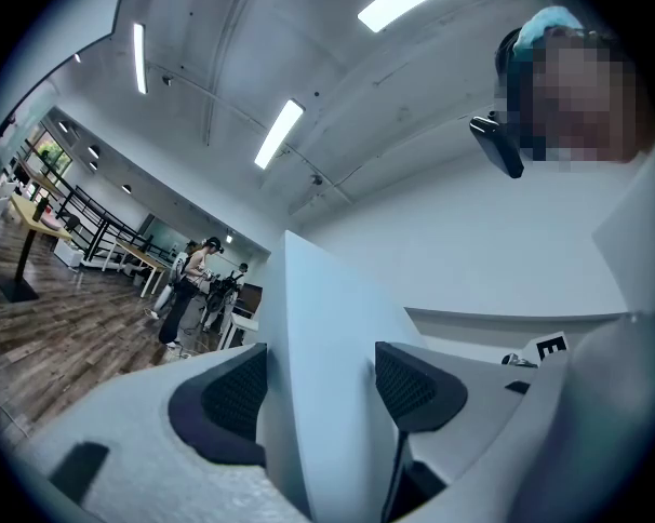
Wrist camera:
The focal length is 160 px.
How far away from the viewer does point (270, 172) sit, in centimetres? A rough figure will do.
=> approx. 270 centimetres
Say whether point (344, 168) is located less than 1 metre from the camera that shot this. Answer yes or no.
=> no
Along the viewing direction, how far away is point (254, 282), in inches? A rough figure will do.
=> approx. 166 inches
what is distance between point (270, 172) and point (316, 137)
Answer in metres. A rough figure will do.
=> approx. 1.16 metres
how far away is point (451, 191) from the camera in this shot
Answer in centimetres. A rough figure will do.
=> approx. 126 centimetres
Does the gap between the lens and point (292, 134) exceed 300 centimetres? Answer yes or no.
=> no
